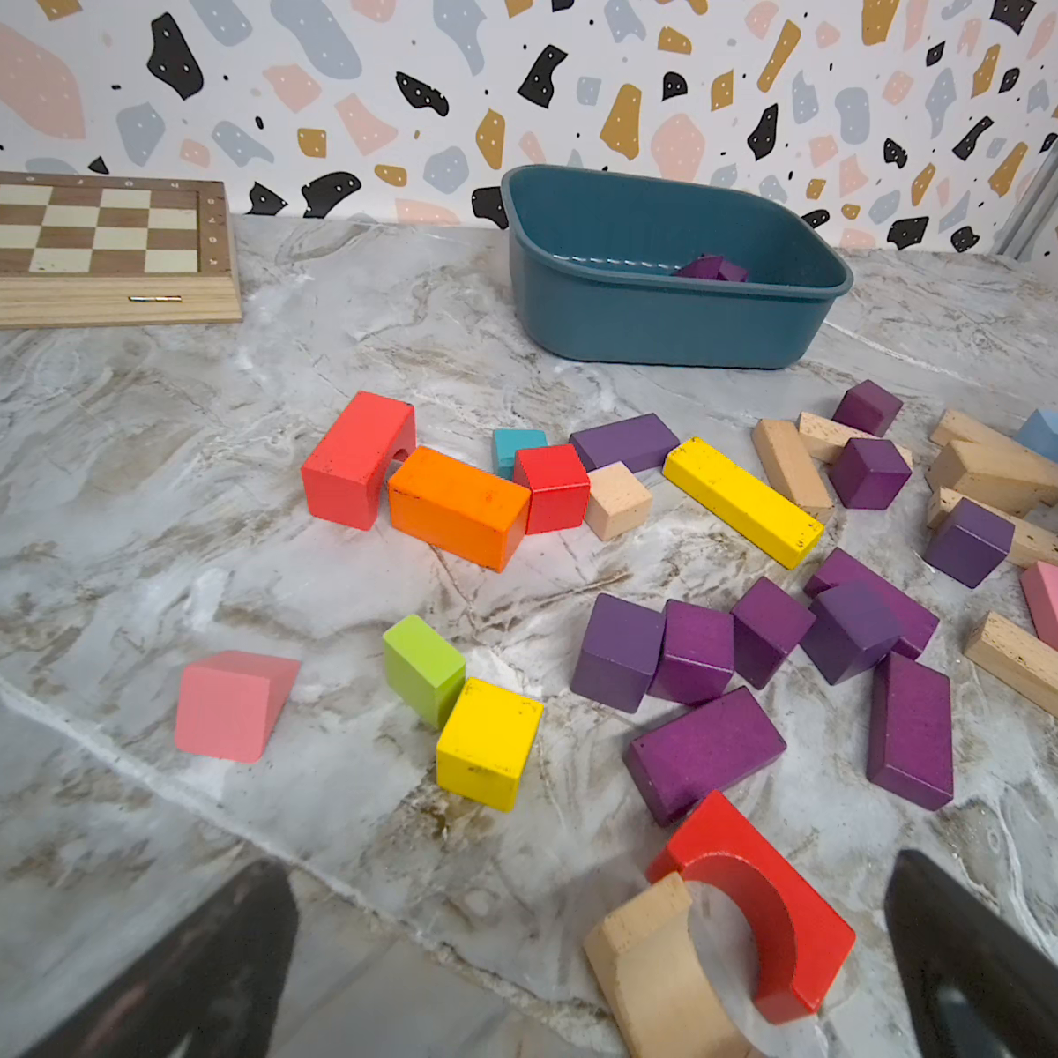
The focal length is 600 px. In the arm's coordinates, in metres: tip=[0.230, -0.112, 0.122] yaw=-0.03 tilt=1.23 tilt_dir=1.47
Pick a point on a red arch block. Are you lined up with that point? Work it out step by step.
Red arch block: at (720, 853)
Where the gripper would land, going straight down: (518, 1003)
Gap right in the image ~ 0.058 m
Gap up in the image ~ 0.034 m
Image right, in the arm's axes = (cos(yaw), sin(yaw)) = (cos(-0.03), sin(-0.03)) = (1.000, -0.030)
Image up, in the arm's axes = (-sin(yaw), cos(yaw)) = (0.030, 1.000)
Move = gap right * image right + gap up * image up = 0.058 * (1.000, -0.030) + 0.034 * (0.030, 1.000) = (0.059, 0.032) m
New position = tip + move = (0.230, -0.112) + (0.059, 0.032) = (0.289, -0.080) m
Distance to move = sqrt(0.059**2 + 0.032**2) = 0.067 m
Lined up (within 0.02 m)? 0.067 >= 0.02, so no
